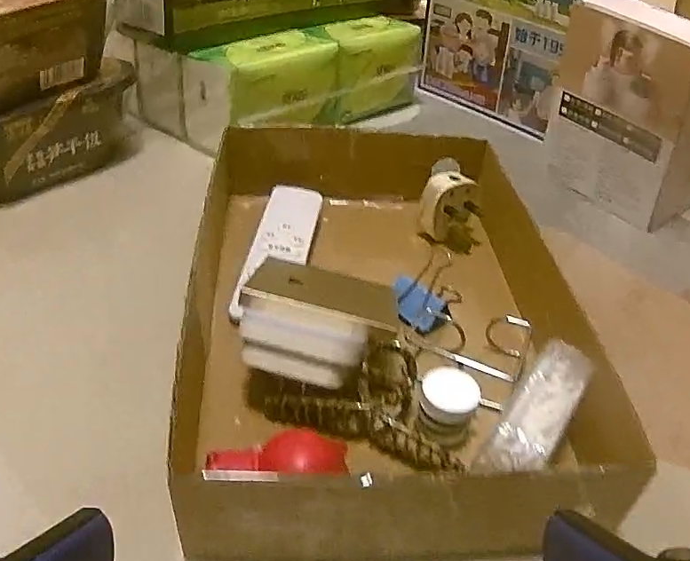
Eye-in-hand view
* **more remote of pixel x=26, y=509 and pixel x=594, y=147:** pixel x=594, y=147
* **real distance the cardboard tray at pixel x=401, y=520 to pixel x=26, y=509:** 7.3 inches
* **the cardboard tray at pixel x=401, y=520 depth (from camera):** 10.4 inches
